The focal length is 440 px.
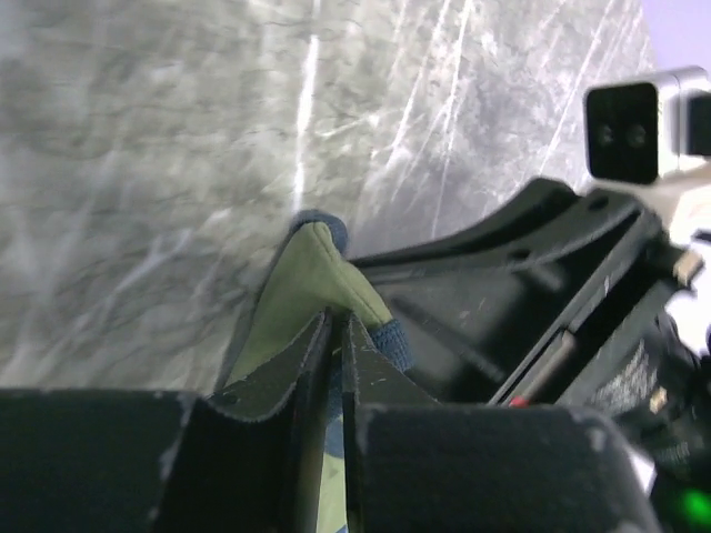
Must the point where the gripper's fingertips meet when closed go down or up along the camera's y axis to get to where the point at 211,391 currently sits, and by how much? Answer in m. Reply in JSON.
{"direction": "down", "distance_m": 0.029}

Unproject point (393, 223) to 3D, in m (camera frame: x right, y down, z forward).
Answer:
(0.020, -0.023, 0.219)

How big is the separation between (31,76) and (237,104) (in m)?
0.05

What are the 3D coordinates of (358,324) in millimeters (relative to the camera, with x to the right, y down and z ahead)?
(1, 17, 130)

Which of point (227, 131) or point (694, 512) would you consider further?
point (694, 512)

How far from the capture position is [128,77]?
109 millimetres

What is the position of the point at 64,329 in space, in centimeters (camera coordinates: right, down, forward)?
(-7.9, 1.6, 11.7)

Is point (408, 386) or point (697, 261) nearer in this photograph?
point (408, 386)

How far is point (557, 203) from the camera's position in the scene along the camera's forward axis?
174mm

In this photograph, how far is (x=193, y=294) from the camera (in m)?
0.14

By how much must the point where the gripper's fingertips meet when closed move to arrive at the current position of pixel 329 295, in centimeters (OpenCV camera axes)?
(-0.3, -0.8, 0.1)

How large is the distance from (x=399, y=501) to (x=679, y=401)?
19.7 cm

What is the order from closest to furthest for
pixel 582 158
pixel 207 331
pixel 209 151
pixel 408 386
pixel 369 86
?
pixel 408 386 → pixel 209 151 → pixel 207 331 → pixel 369 86 → pixel 582 158

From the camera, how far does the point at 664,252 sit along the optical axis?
142mm

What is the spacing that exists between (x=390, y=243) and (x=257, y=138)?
10.0 cm

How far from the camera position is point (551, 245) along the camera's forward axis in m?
0.15

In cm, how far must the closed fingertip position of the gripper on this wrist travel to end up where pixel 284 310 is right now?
2.1

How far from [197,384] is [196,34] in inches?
4.51

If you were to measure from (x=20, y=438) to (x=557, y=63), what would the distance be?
0.36m

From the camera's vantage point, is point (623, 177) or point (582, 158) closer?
point (623, 177)

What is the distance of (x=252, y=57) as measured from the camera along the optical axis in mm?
132

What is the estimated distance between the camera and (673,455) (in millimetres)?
188

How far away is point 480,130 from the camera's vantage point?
25.5 cm

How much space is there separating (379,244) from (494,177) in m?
0.12

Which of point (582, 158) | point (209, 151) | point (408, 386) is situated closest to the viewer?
point (408, 386)

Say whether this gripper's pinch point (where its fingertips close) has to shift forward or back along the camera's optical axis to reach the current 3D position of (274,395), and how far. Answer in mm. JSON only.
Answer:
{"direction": "back", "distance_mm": 71}

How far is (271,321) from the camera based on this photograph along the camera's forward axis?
159 millimetres
